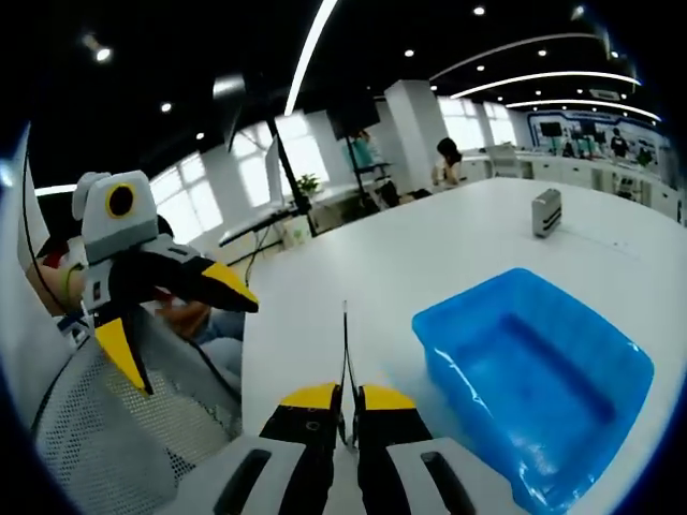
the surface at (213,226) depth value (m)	3.78
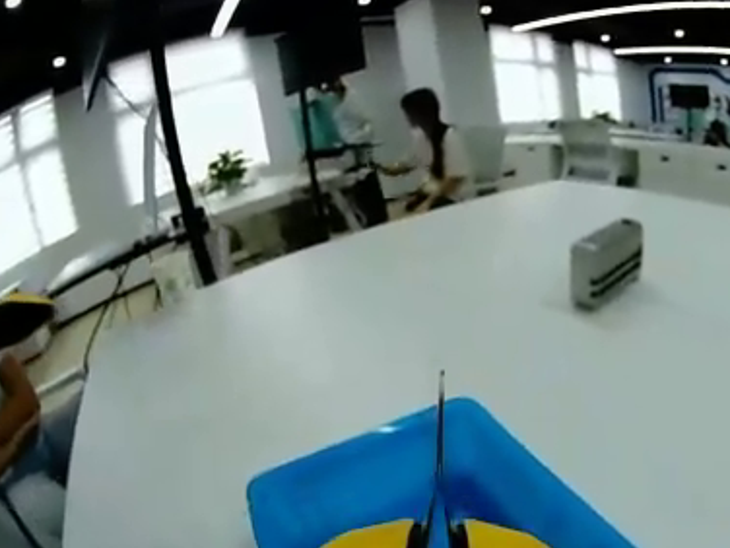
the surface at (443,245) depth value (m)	0.63
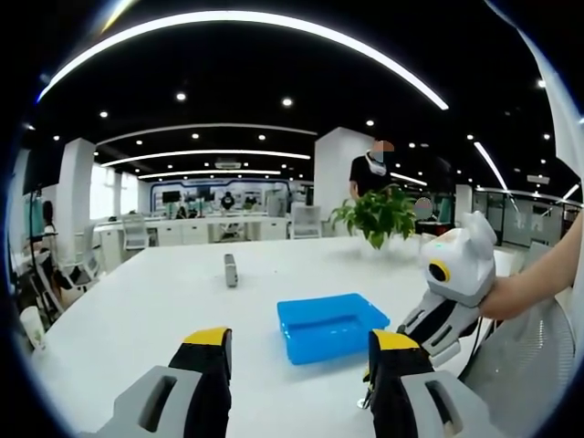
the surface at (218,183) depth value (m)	4.92
